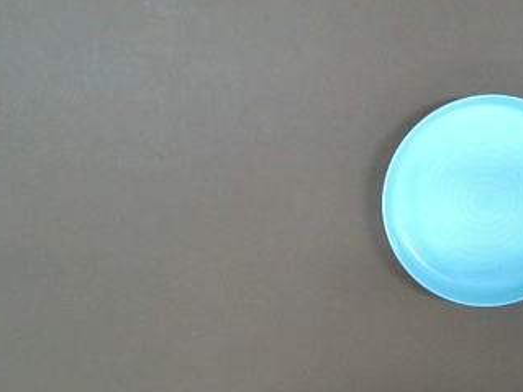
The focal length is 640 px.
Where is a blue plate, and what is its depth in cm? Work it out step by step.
Location: (489, 194)
Endpoints: (488, 95), (488, 305)
Size in the image = 305 - 95 = 210 px
Real size ≈ 18.5 cm
Distance from the camera = focal length · real size / size in the image = 640 · 18.5 / 210 = 56.4 cm
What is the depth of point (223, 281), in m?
0.575
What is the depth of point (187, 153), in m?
0.559
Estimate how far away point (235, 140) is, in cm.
55.7
